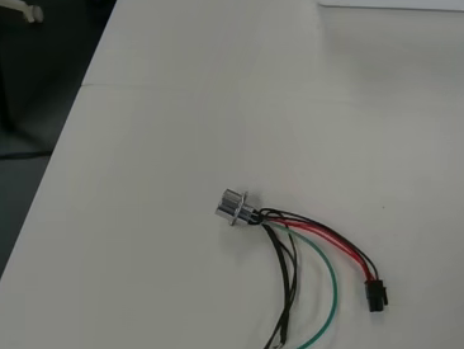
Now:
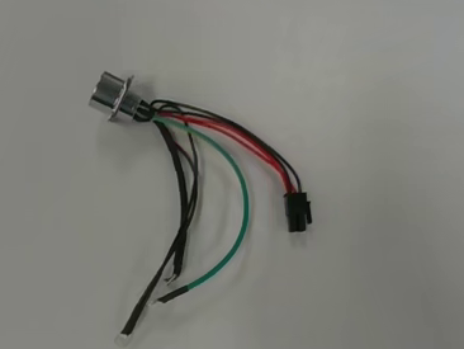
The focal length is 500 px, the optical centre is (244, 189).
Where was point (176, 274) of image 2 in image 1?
[282, 343]
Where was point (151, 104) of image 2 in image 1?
[260, 212]
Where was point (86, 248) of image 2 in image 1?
[214, 322]
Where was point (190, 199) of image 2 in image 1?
[291, 286]
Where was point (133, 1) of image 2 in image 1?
[244, 133]
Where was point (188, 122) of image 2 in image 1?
[288, 225]
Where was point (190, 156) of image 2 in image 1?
[291, 252]
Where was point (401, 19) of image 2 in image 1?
[455, 139]
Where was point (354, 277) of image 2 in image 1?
out of view
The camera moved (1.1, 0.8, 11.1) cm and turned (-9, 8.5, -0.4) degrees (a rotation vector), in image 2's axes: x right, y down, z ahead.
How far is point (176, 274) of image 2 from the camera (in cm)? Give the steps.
Match in image 1: (282, 343)
Lens distortion: small
With the camera's turn undone = (282, 343) rotated by (9, -8.5, 0.4) degrees = (207, 260)
Parallax in x = 207 - 176 = 31 px
Pixels from centre = 207 - 244 = -37 px
Depth = (focal length · move right - pixels from centre · move ahead) / parallax = (500 · 1.1 - (-37) · 11.1) / 31 = (550 - (-410.7)) / 31 = 960.7 / 31 = 31.0 cm
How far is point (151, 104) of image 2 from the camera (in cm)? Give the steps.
Match in image 1: (260, 212)
Lens distortion: small
With the camera's turn undone = (260, 212) rotated by (9, -8.5, 0.4) degrees = (185, 133)
Parallax in x = 185 - 151 = 34 px
Pixels from centre = 185 - 244 = -59 px
Depth = (focal length · move right - pixels from centre · move ahead) / parallax = (500 · 1.1 - (-59) · 11.1) / 34 = (550 - (-654.9)) / 34 = 1204.9 / 34 = 35.4 cm
